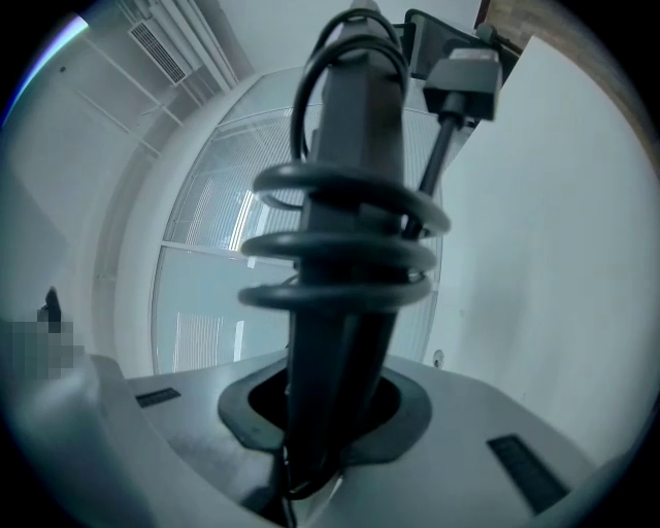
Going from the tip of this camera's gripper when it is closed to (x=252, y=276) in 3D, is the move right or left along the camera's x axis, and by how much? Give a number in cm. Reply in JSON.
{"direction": "left", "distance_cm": 32.5}

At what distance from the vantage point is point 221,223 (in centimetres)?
68.6

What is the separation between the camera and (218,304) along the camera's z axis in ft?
2.044

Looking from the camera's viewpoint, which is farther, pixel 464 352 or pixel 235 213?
pixel 235 213

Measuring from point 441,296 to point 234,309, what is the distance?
81.9 cm

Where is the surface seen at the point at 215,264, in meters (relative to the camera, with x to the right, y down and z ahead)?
(-0.559, -0.014, 0.652)

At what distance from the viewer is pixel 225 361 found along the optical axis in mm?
578

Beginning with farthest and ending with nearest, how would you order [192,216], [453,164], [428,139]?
1. [192,216]
2. [428,139]
3. [453,164]

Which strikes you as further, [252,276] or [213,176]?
[213,176]

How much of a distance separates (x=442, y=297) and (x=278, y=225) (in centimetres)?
68.7

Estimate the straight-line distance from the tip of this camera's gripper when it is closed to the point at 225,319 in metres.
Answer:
0.711

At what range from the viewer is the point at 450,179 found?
17.39 inches

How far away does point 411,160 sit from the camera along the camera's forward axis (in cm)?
59.4

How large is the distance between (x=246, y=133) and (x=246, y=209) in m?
0.647

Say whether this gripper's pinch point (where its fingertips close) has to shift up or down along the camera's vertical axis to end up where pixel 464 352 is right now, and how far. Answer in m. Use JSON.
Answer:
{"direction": "down", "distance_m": 0.156}

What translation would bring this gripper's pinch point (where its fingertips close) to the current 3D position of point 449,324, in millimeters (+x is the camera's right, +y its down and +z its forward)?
(361, 117, 278)

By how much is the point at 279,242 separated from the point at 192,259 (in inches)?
37.92

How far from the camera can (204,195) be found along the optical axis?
74.4cm

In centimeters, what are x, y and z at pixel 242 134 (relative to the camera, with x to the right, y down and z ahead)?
(-59.5, -90.2, 78.1)

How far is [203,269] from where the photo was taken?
66.0 cm

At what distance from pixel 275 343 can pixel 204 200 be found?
35.37 inches

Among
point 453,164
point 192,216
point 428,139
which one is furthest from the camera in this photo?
point 192,216

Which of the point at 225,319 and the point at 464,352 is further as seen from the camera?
the point at 225,319

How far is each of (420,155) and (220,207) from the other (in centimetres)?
105.3

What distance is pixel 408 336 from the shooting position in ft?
1.665

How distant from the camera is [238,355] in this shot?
0.575 m

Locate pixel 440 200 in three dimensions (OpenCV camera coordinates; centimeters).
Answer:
(46.9, -28.5, 55.2)
